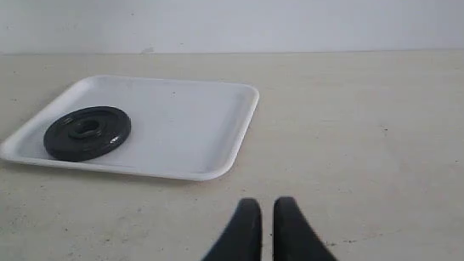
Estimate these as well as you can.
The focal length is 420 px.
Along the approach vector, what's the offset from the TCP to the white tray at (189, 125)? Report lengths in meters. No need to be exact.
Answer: 0.36m ahead.
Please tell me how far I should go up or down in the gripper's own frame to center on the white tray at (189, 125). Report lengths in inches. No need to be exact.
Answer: Move 5in down.
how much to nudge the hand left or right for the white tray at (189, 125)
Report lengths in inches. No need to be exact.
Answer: Close to 4in left.
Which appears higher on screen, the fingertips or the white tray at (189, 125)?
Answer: The white tray at (189, 125) is higher in the image.
